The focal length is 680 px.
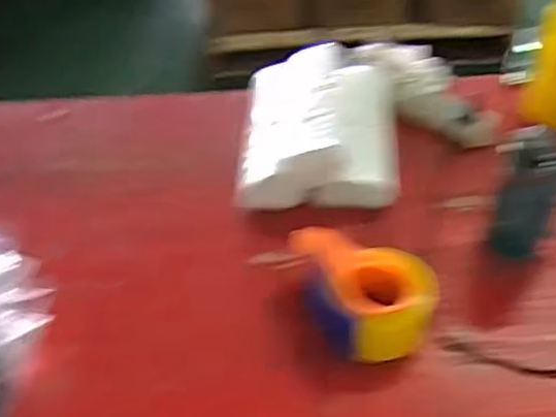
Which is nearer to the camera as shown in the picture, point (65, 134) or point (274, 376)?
point (274, 376)

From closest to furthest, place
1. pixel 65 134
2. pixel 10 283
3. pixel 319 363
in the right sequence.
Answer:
pixel 10 283 < pixel 319 363 < pixel 65 134

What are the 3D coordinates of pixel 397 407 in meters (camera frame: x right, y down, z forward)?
(0.124, 0.205, 0.695)

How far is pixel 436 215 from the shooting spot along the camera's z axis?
2.881 feet

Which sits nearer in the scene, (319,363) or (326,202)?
(319,363)

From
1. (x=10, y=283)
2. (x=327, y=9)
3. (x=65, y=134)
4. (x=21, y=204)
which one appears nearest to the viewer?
(x=10, y=283)

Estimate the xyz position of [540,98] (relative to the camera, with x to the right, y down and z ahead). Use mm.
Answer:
(390, -163, 997)

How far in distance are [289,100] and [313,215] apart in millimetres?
191

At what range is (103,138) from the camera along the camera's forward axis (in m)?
1.015

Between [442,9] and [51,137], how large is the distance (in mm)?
1487

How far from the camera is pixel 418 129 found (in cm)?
96.2

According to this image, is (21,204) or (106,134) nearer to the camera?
(21,204)

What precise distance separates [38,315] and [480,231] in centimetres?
52.7

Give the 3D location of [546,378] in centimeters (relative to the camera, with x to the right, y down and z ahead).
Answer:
(27.7, 17.6, 69.3)

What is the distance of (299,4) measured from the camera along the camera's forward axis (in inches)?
82.32

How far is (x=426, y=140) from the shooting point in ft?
3.113

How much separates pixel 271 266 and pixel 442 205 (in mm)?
244

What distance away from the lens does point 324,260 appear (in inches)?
29.71

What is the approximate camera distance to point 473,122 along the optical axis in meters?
0.950

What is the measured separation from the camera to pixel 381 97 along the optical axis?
101.9 centimetres

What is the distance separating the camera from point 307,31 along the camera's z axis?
212.4cm

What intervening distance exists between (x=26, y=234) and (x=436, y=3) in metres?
1.669

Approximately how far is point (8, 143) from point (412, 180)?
0.571 m
